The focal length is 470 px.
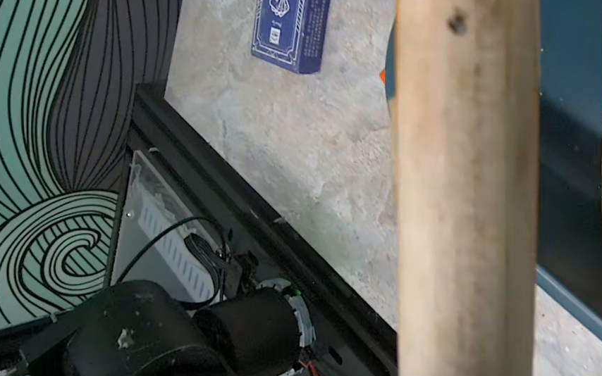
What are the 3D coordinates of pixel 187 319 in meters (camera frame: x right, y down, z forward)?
(-0.062, 0.074, 0.338)

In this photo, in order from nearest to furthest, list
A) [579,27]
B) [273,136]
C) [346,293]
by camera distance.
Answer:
1. [579,27]
2. [346,293]
3. [273,136]

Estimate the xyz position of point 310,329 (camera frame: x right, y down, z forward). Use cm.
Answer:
(1.2, 9.5, 37.3)

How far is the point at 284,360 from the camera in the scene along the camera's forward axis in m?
0.371

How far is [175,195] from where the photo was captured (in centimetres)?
52.9

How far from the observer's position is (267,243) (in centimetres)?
41.9

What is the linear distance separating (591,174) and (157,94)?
0.463 metres

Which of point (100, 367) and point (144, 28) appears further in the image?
point (144, 28)

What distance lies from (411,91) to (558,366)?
0.227 metres

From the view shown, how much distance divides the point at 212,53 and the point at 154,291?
0.686 ft

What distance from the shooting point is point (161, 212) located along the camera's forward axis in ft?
1.823

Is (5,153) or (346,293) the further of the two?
(5,153)

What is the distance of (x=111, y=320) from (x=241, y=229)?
0.131m

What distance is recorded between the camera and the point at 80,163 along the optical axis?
23.53 inches

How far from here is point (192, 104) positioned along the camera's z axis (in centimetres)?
49.8

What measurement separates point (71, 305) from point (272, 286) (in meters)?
0.381

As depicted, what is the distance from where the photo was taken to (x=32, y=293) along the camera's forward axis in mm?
655

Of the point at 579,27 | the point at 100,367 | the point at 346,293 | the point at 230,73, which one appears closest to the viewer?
the point at 579,27

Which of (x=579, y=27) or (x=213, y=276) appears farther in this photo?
(x=213, y=276)

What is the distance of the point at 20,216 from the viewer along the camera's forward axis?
1.967ft

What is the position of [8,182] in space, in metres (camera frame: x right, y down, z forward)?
(-0.263, -0.009, 0.575)

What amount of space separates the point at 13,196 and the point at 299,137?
0.337 meters

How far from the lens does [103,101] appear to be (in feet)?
1.870
